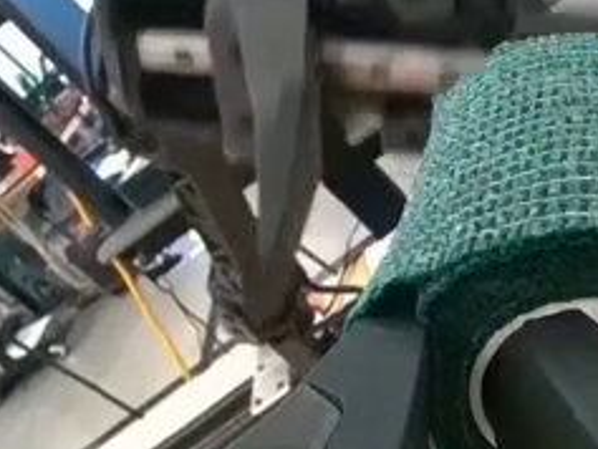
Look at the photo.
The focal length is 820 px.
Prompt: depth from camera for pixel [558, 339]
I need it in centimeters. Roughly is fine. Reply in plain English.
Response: From the lens, pixel [558, 339] is about 8 cm away.

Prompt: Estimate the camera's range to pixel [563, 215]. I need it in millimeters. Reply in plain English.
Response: Along the camera's viewing axis, pixel [563, 215] is 85 mm out.

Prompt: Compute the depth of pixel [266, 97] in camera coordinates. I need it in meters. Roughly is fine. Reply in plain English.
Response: The z-distance from the camera to pixel [266, 97] is 0.21 m.

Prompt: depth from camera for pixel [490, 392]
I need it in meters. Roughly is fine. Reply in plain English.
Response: In this image, the depth of pixel [490, 392] is roughly 0.10 m.

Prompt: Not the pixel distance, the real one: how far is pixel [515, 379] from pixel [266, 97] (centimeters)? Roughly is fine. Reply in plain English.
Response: Pixel [515, 379] and pixel [266, 97] sit about 14 cm from each other.

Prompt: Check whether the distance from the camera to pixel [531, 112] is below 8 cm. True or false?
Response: False.

